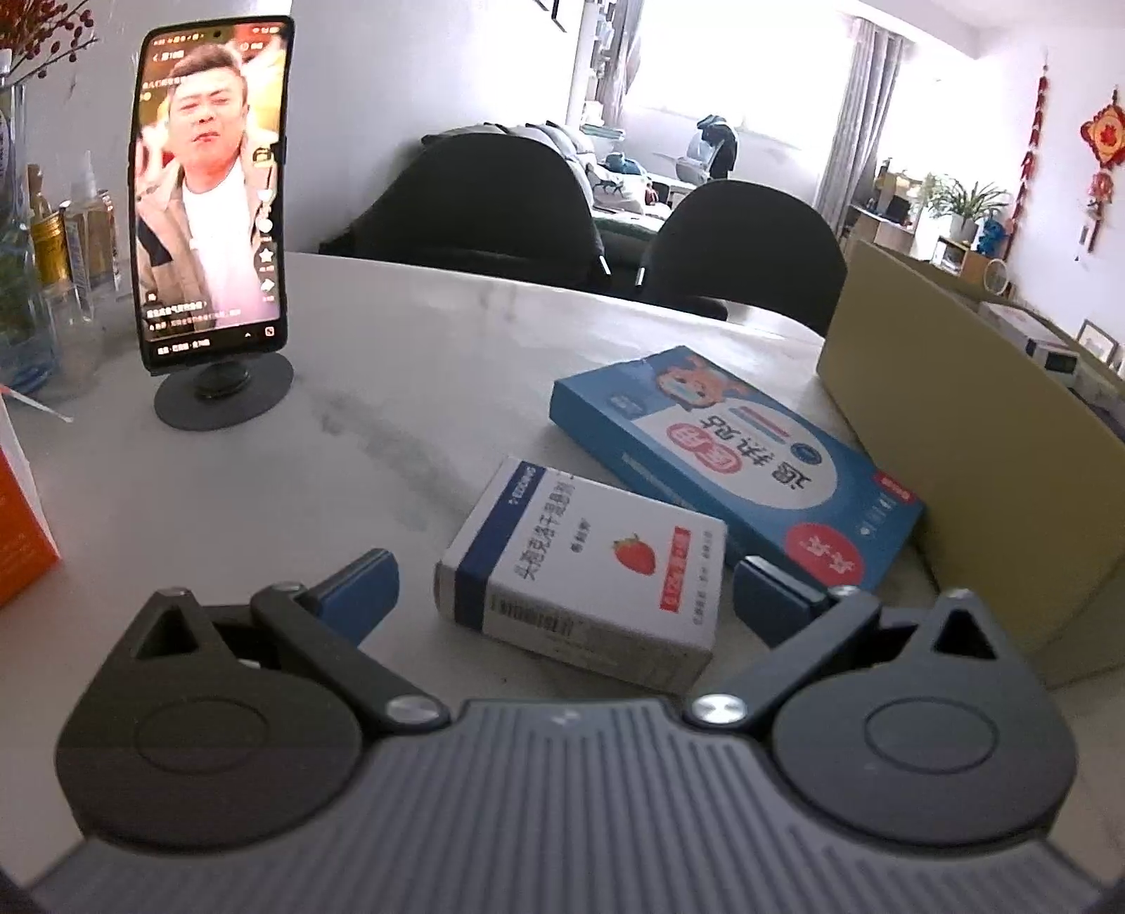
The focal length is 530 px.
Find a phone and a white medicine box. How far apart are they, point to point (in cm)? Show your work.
Phone: pixel (211, 197), depth ≈ 17.4 cm
White medicine box: pixel (584, 570), depth ≈ 15.6 cm
Gap in the image plane ≈ 21.7 cm
Depth gap = 17.4 - 15.6 = 1.8 cm
Total distance = √(gap in the image plane² + depth gap²) = √(21.7² + 1.8²) = 21.8 cm
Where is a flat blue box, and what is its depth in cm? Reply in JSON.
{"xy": [732, 465], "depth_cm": 22.4}
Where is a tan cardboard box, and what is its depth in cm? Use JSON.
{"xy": [971, 451], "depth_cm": 19.2}
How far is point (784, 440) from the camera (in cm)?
24.7
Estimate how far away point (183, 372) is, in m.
0.25
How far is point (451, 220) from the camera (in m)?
0.98
